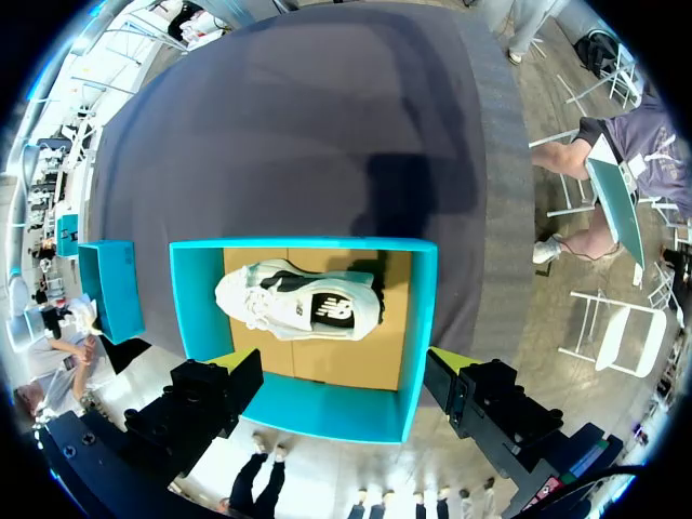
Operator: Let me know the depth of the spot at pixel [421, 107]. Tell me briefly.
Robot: Depth: 319mm.
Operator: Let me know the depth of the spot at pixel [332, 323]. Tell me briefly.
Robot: Depth: 333mm.
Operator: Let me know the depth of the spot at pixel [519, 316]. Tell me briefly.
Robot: Depth: 340mm.
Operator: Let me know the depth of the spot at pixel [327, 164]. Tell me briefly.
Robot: Depth: 361mm.
